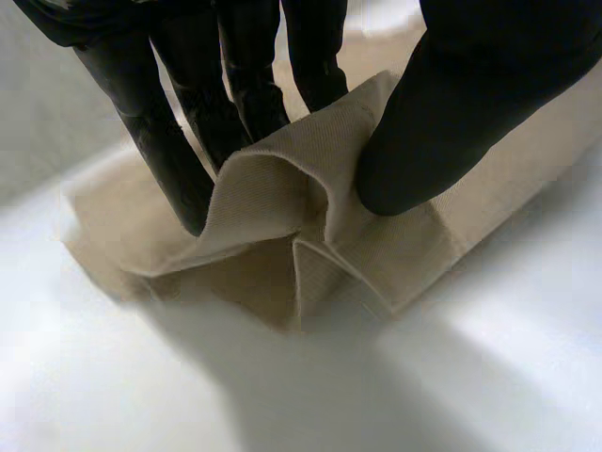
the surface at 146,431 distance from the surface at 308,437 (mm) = 137
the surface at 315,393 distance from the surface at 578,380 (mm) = 206
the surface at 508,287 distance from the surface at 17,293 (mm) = 548
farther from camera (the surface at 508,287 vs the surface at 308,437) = surface at 508,287
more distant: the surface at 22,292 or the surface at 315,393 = surface at 22,292
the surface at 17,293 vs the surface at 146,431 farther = surface at 17,293
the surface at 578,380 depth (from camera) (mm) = 285
